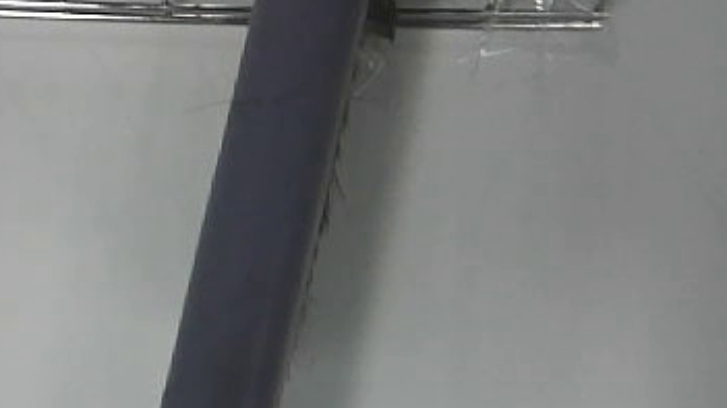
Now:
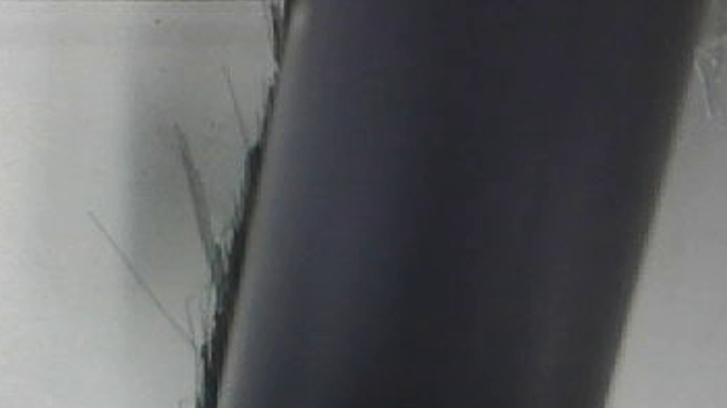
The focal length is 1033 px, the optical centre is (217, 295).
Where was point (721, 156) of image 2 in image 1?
[492, 110]
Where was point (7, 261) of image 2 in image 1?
[137, 154]
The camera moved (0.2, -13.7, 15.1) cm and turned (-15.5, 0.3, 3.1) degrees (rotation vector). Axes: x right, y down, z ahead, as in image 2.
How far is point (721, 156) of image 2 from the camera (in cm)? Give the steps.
Same point in image 1: (492, 110)
Lens distortion: small
With the camera's turn undone = (492, 110) rotated by (15.5, -0.3, -3.1) degrees = (492, -217)
Shift in y = -217 - 156 = -373 px
Pixels from centre = -217 - 295 = -512 px
Depth = (focal length · move down - pixels from centre · move ahead) / shift = (1033 · (-13.7) - (-512) · 15.1) / (-373) = (-14152.1 - (-7731.2)) / (-373) = -6420.9 / (-373) = 17.2 cm
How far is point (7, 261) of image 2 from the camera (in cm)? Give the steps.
Same point in image 1: (137, 154)
Lens distortion: small
With the camera's turn undone = (137, 154) rotated by (15.5, -0.3, -3.1) degrees = (109, -144)
Shift in y = -144 - 261 = -405 px
Pixels from centre = -144 - 295 = -439 px
Depth = (focal length · move down - pixels from centre · move ahead) / shift = (1033 · (-13.7) - (-439) · 15.1) / (-405) = (-14152.1 - (-6628.9)) / (-405) = -7523.2 / (-405) = 18.6 cm
